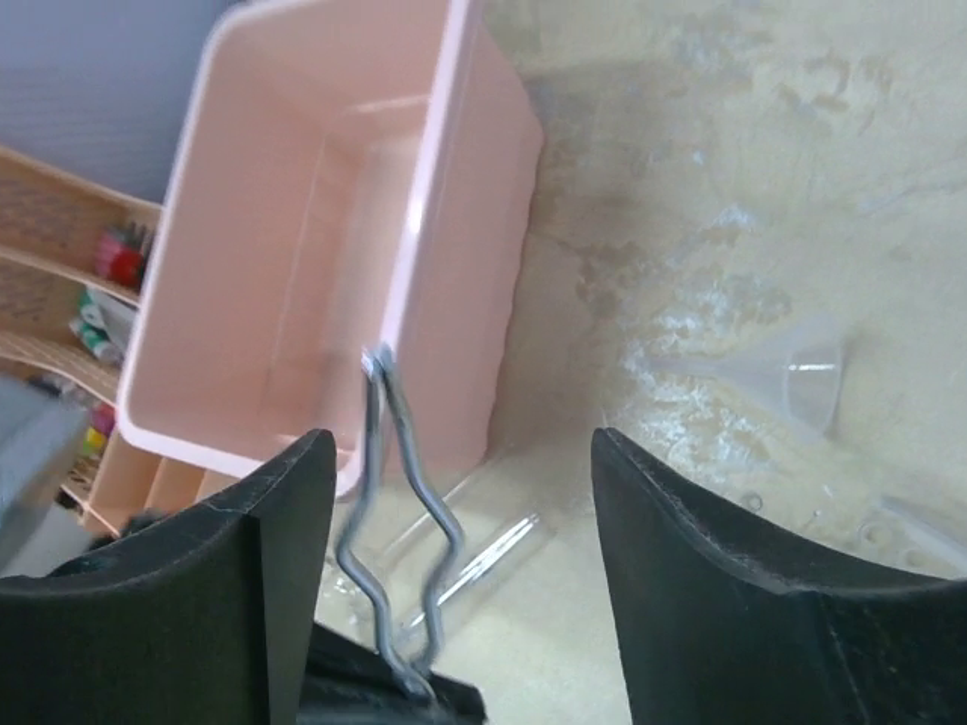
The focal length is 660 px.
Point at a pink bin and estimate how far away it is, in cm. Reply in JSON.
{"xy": [339, 242], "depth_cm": 52.8}
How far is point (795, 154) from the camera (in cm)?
36.7
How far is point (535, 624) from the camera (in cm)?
39.5
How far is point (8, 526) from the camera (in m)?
0.136
